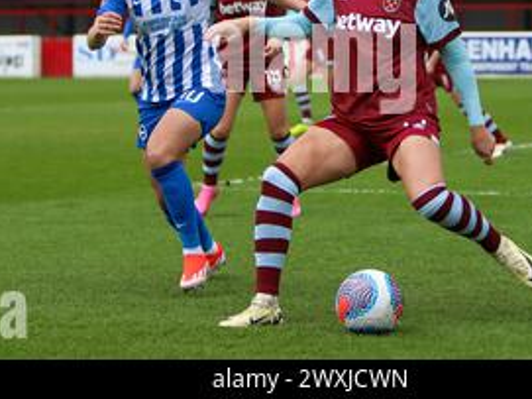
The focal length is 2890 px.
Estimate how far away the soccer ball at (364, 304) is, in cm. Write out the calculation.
Opposite edges: (335, 301), (402, 301)
Physical span ≈ 30.6 cm
Span in pixels = 402 − 335 = 67 px
Depth = focal length × physical span / span in pixels = 2890 × 30.6 / 67 = 1319.9 cm
